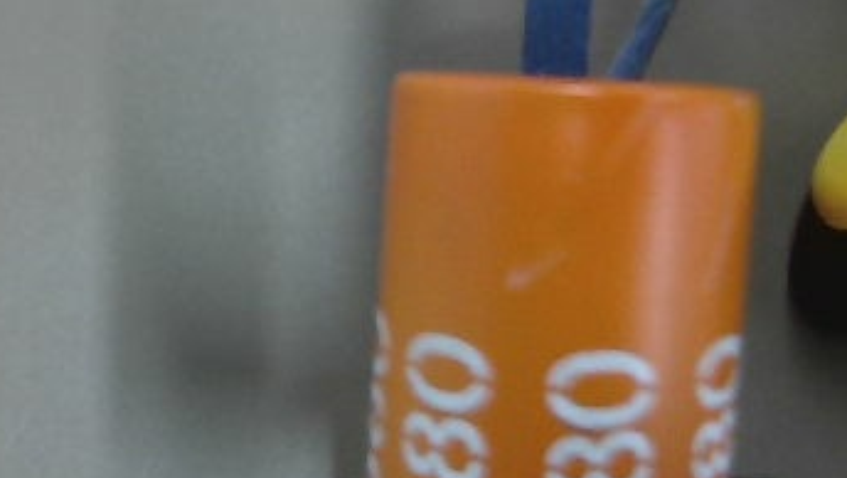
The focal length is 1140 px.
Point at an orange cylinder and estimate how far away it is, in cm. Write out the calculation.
Pixel: (567, 218)
Endpoints: (372, 394), (731, 416)
Apparent span = √((731 − 372)² + (416 − 394)²) = 360 px
Physical span ≈ 3.9 cm
Distance = focal length × physical span / apparent span = 1140 × 3.9 / 360 = 12.3 cm
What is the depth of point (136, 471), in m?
0.17
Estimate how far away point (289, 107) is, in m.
0.17
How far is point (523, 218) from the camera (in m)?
0.11
